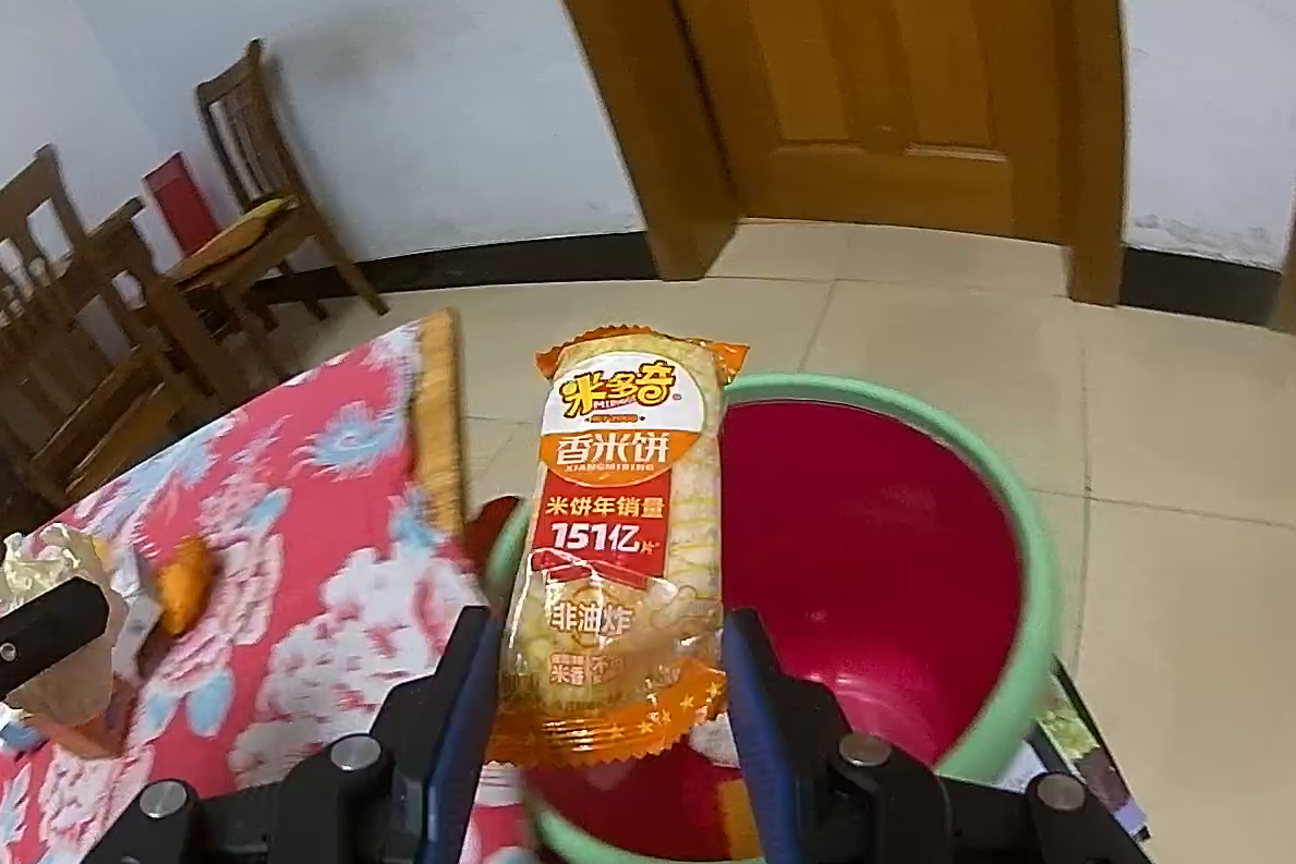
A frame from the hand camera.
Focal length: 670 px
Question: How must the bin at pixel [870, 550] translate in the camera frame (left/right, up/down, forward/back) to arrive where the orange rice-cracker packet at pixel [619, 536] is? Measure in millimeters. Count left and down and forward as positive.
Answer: [+147, -40, -239]

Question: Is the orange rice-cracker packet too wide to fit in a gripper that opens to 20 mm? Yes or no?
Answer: yes

